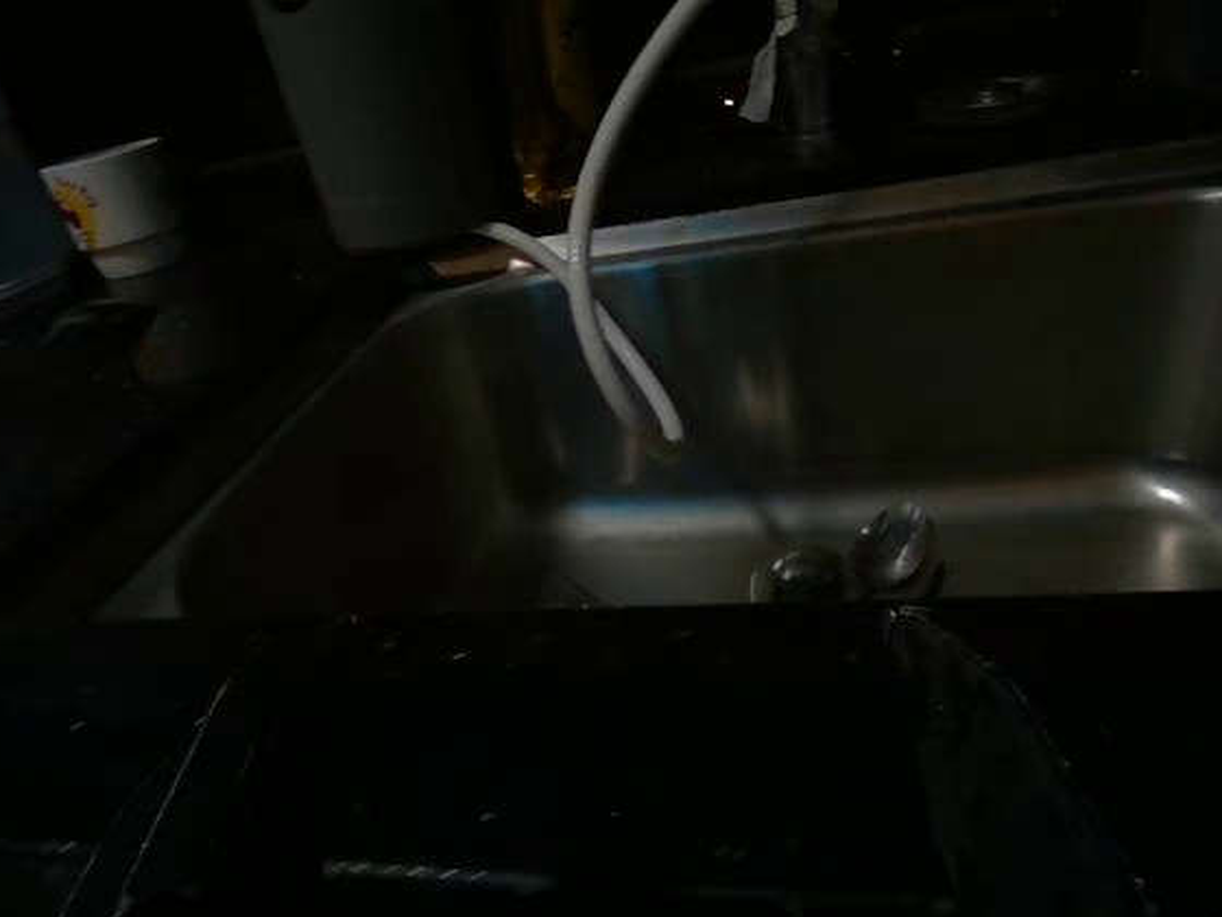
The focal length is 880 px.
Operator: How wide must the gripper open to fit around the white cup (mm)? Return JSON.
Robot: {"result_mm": 76}
